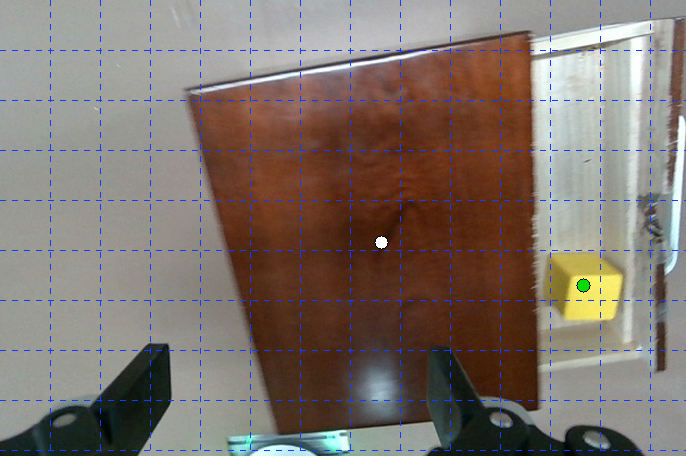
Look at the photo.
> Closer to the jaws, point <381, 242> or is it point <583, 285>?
point <381, 242>
